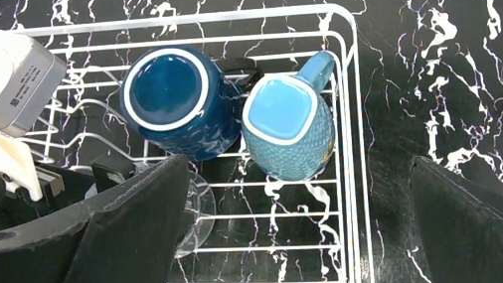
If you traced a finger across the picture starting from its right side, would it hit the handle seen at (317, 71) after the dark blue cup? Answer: No.
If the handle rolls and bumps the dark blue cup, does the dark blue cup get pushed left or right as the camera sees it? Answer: Left.
